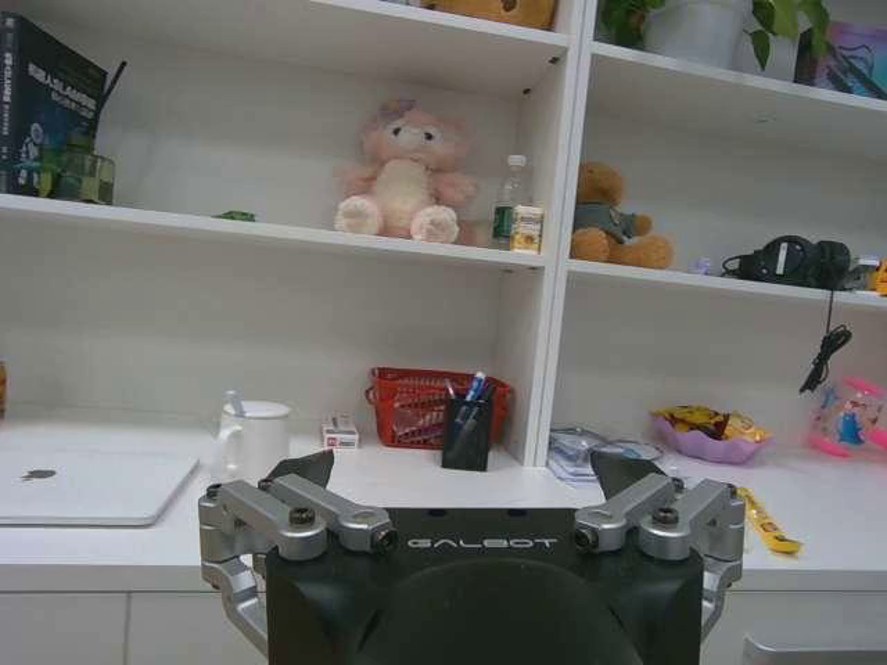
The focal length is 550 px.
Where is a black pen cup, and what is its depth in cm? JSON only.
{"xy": [464, 434], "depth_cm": 84.4}
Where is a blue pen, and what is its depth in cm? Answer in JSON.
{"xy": [474, 387], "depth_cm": 89.2}
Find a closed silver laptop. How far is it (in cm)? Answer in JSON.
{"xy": [83, 485], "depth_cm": 61.0}
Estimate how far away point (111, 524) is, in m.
0.540
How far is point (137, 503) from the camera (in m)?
0.582
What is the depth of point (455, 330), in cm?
110.2
